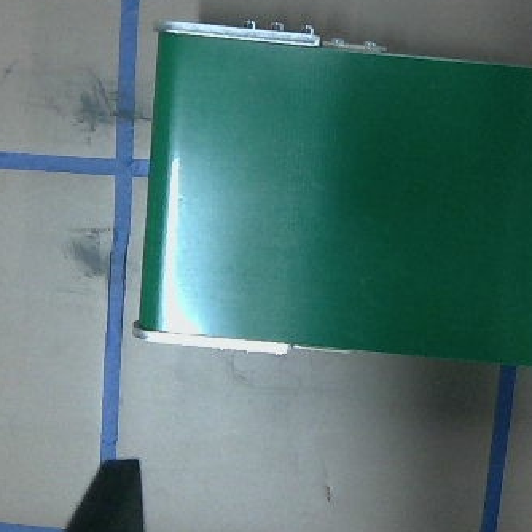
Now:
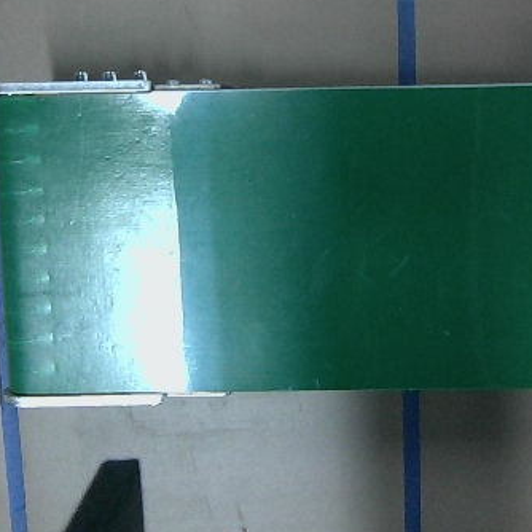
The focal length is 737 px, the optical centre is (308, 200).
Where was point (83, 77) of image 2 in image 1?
[252, 25]
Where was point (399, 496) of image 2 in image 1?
[481, 471]
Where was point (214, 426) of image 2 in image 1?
[311, 383]
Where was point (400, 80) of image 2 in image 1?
out of view
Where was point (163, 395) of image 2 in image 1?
[289, 346]
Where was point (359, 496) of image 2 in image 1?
[443, 466]
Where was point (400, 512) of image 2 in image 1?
[481, 486]
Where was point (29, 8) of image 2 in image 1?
out of view
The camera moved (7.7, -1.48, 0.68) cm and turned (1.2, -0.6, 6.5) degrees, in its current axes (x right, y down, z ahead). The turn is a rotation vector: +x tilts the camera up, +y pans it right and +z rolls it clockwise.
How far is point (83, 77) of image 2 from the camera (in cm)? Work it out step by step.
Match in image 1: (252, 25)
Lens distortion: small
With the camera's turn undone = (252, 25) rotated by (-1.2, 0.6, -6.5) degrees = (242, 48)
Shift in x = 242 - 83 = 159 px
Pixels from centre = 242 - 308 = -66 px
Depth = (focal length · move right - pixels from centre · move ahead) / shift = (737 · 7.7 - (-66) · 0.68) / 159 = (5674.9 - (-44.88)) / 159 = 5719.78 / 159 = 36.0 cm
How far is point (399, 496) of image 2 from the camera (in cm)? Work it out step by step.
Match in image 1: (481, 471)
Lens distortion: small
With the camera's turn undone = (481, 471) rotated by (-1.2, 0.6, -6.5) degrees = (521, 467)
Shift in x = 521 - 399 = 122 px
Pixels from centre = 521 - 308 = 213 px
Depth = (focal length · move right - pixels from centre · move ahead) / shift = (737 · 7.7 - 213 · 0.68) / 122 = (5674.9 - 144.84) / 122 = 5530.06 / 122 = 45.3 cm
